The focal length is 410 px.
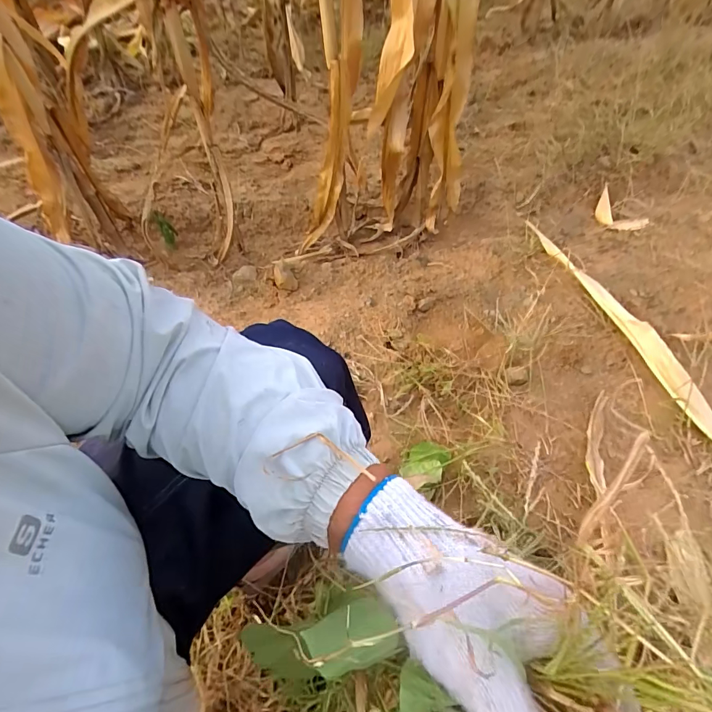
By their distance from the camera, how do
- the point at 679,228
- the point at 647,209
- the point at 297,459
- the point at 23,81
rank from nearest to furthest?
the point at 297,459 → the point at 23,81 → the point at 679,228 → the point at 647,209

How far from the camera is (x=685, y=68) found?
65.41 inches

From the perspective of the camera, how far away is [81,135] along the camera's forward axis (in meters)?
0.972

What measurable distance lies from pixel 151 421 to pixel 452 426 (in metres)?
0.664

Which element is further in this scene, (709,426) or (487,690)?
(709,426)

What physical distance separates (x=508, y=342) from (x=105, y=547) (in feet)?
2.568

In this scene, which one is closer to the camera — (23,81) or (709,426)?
(709,426)

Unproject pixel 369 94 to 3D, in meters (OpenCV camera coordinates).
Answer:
(0.060, -1.130, 1.747)

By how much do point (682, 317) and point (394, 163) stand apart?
766 mm

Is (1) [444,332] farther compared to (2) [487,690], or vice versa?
(1) [444,332]

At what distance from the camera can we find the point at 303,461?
0.234m

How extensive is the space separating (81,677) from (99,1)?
1116 millimetres

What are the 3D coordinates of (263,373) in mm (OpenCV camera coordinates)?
(-62, 12, 272)

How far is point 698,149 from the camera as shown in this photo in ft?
4.435

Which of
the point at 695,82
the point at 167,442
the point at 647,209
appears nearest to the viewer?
the point at 167,442

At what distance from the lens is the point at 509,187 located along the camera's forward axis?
1.337 m

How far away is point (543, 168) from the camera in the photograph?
1.317 metres

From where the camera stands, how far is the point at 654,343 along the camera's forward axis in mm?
813

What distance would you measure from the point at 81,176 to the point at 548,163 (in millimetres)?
1369

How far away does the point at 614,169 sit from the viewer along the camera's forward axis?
1.274 meters

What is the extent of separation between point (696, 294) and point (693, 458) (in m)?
0.407

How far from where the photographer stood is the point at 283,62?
172.1cm

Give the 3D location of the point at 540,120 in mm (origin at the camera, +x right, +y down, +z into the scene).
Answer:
(709, -906, 1560)
